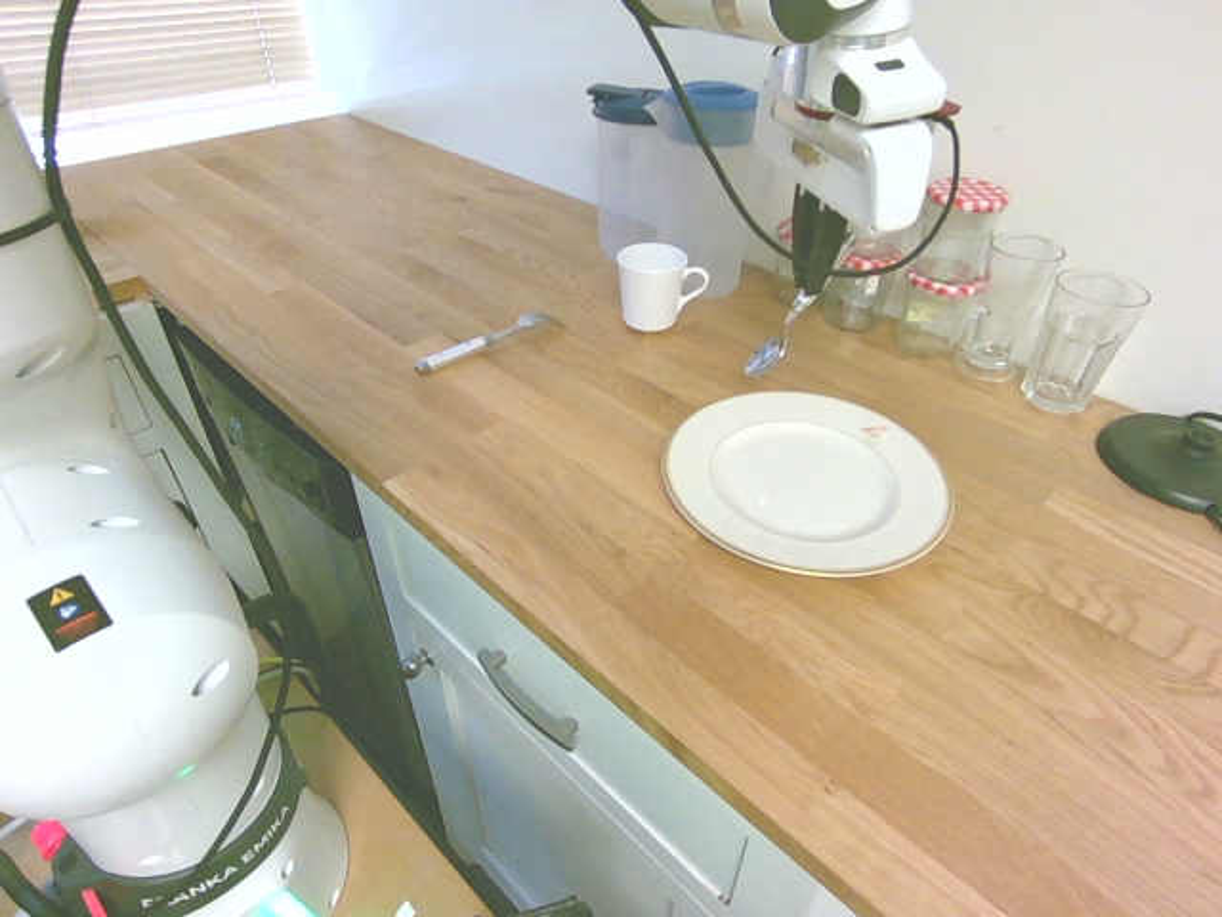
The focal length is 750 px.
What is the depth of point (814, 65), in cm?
53.6
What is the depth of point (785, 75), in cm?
56.8
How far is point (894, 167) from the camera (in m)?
0.527
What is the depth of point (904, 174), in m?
0.533
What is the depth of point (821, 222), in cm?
63.1
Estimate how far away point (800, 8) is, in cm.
44.6
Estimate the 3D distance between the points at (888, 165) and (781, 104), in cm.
15.2
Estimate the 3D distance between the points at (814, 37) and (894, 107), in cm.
7.9
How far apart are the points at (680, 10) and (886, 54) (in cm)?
14.9
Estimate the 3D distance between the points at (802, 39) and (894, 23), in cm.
9.8
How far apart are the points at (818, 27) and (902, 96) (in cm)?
8.5
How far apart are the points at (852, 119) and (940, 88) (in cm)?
5.8
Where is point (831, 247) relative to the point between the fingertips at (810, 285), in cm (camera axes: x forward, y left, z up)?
-4.4, -0.6, 2.3
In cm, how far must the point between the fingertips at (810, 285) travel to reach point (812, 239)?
5.4
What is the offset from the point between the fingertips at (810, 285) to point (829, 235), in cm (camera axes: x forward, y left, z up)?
-5.5, -0.2, 3.0
